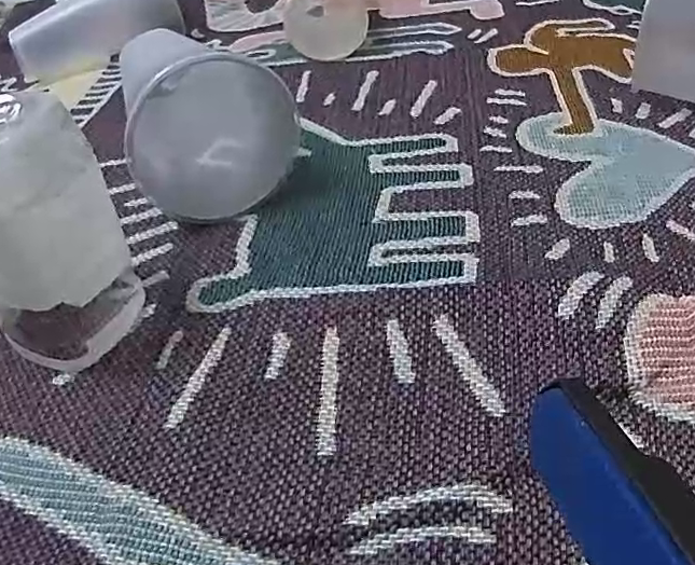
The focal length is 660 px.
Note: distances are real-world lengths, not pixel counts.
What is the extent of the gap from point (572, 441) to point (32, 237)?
199 millimetres

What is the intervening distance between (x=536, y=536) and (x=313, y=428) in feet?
0.283

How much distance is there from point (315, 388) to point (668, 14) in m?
0.283

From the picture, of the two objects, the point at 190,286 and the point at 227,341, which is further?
the point at 190,286

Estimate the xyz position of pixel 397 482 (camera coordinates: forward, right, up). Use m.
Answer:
(0.211, 0.017, -0.066)

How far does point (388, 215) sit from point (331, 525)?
6.47 inches

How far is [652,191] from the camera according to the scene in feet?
1.012

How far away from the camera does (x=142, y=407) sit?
0.799ft

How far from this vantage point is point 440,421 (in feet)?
0.745

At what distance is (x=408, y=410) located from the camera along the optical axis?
0.765 feet

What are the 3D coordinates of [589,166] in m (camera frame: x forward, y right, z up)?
(0.334, 0.130, 0.058)

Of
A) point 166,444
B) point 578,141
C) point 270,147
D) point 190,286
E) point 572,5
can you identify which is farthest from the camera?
point 572,5

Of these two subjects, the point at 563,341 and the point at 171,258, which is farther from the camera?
the point at 171,258

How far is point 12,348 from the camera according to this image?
27.2 cm

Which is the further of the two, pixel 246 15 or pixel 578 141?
pixel 246 15

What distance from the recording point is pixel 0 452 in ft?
0.747

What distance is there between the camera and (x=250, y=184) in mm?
328

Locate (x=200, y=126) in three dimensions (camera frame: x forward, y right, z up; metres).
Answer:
(0.303, -0.069, 0.073)

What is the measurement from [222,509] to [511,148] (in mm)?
247

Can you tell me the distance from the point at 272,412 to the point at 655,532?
176mm

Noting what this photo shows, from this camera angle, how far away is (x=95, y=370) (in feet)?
0.855

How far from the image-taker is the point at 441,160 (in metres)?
0.354

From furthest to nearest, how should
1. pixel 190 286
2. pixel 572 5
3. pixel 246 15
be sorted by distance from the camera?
pixel 246 15, pixel 572 5, pixel 190 286
